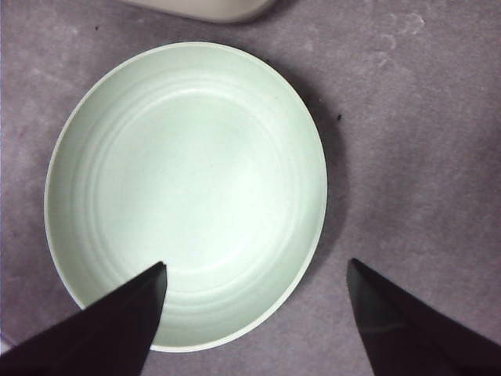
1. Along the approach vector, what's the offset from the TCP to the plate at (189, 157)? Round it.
Looks like 0.14m.
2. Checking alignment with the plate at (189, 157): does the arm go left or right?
I'm going with left.
